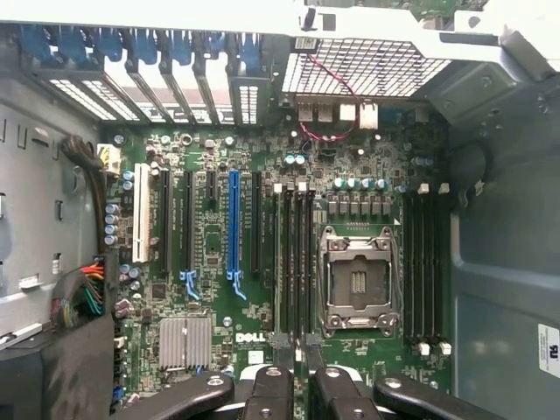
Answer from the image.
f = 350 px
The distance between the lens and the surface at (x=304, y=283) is 323 mm.
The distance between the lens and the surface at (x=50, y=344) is 203 mm.
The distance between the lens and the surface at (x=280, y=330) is 318 mm.
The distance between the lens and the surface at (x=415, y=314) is 328 mm.
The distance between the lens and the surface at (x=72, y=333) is 225 mm.
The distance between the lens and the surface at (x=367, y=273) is 328 mm.
